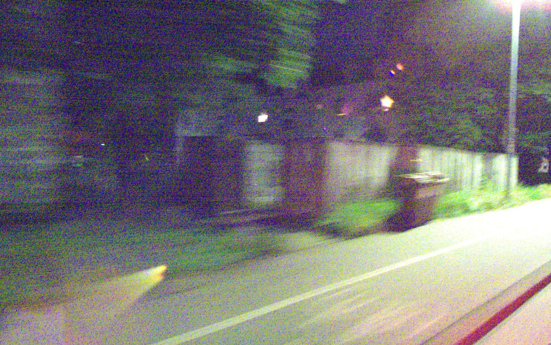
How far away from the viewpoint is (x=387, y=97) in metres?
24.7

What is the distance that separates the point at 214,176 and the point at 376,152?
4.24 m

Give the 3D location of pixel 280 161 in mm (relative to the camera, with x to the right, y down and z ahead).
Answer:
(123, -245, 8591)

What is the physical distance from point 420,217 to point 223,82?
5.37 meters

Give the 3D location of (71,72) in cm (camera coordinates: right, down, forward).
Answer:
(-466, -219, 814)

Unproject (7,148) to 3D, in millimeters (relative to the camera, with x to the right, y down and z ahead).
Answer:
(-6387, -549, 8514)

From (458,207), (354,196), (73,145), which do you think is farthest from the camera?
(73,145)

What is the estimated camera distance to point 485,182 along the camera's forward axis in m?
13.8

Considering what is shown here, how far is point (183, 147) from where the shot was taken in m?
10.3

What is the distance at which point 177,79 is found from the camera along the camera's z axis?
858cm

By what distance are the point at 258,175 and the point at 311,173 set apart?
179 cm

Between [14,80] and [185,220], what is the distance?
5.44m

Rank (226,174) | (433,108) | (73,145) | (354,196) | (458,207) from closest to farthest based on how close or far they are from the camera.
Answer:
(354,196)
(226,174)
(458,207)
(73,145)
(433,108)

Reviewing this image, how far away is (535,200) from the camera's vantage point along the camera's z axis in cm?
1336

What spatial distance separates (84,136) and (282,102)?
20945 mm

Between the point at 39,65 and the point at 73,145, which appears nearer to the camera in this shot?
the point at 39,65

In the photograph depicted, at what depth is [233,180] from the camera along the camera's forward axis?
928 centimetres

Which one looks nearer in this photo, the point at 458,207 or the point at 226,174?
the point at 226,174

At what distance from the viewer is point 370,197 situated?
898 centimetres

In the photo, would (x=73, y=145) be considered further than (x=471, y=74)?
No

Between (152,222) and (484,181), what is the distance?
12310mm

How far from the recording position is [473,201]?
10.4 m

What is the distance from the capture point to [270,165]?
9.41m
